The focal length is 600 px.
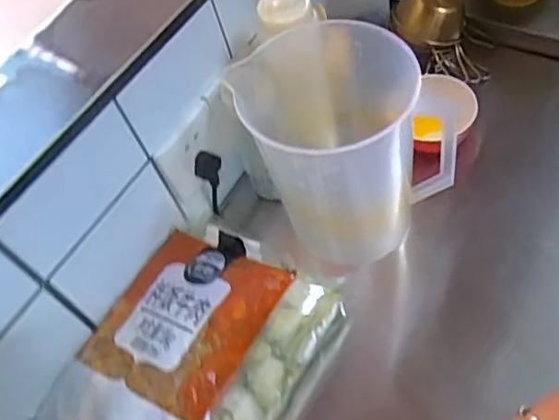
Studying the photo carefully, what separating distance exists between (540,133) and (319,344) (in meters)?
0.386

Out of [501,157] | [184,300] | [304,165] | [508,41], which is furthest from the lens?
[508,41]

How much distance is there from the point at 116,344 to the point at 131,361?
26 mm

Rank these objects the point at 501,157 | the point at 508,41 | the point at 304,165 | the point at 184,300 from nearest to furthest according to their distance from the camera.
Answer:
the point at 304,165, the point at 184,300, the point at 501,157, the point at 508,41

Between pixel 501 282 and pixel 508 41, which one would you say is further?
pixel 508 41

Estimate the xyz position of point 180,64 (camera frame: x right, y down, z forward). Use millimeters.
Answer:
(-112, -169, 722)

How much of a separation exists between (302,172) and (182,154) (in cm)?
16.9

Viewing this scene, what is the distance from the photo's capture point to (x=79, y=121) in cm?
55.3

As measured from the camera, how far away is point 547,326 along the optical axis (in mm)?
601

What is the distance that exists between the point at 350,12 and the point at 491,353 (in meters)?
0.492

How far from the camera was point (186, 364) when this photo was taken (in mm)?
563

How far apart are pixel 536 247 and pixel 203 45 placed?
17.17 inches

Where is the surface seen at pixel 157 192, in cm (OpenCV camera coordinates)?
(-12.5, -1.9, 65.8)

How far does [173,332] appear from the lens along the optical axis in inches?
22.96

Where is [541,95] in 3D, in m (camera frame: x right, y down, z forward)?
(0.347, -0.152, 0.761)

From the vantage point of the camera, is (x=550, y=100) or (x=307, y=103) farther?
(x=550, y=100)

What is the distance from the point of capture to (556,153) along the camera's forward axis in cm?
70.5

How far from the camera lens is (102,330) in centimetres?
63.7

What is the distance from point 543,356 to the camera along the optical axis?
595 mm

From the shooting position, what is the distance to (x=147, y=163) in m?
0.623

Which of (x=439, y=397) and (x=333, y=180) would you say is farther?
(x=439, y=397)

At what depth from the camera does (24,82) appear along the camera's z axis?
0.571 m

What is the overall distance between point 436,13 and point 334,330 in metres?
0.435
